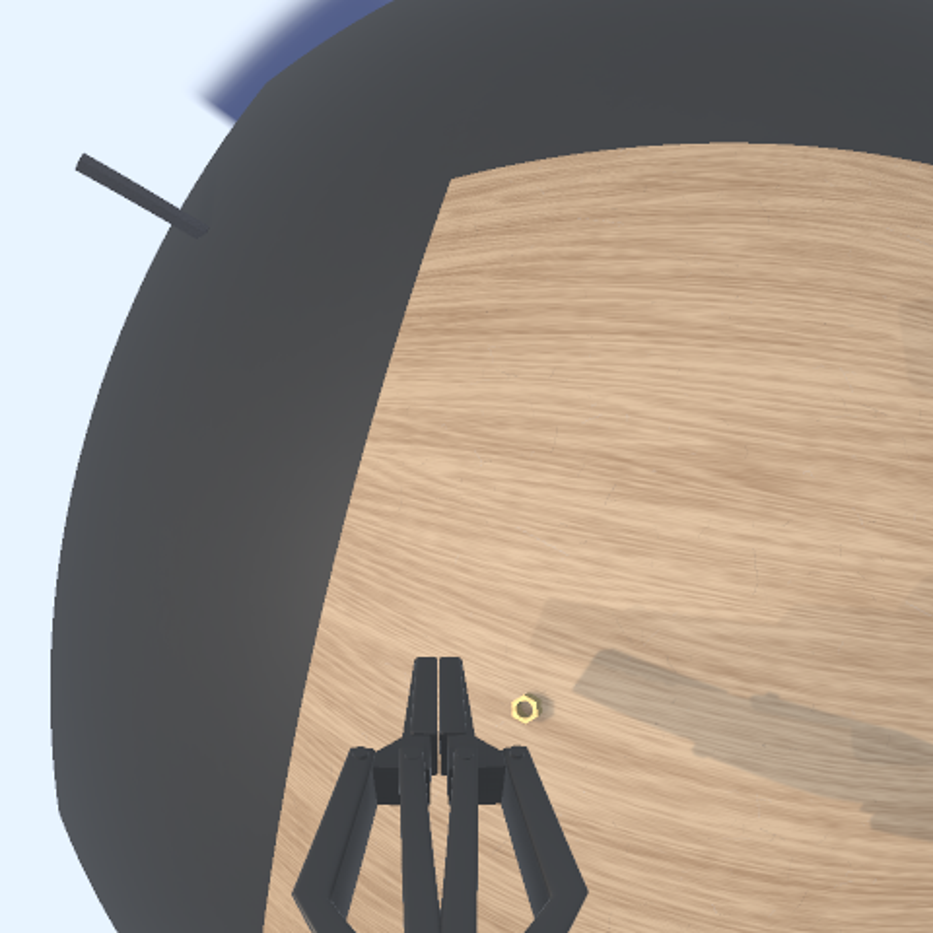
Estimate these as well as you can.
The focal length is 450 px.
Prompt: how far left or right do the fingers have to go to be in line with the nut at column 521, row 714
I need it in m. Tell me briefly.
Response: It's 0.04m right.

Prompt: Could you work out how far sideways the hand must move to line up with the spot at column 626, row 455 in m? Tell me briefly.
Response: Estimate: 0.09m right.

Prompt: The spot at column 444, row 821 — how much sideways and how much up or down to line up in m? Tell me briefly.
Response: Slide 0.00m right and 0.12m down.

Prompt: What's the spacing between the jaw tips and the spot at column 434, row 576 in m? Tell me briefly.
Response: About 0.08m straight-line.

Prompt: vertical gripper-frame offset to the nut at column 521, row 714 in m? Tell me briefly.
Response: Moving 0.04m down aligns it.

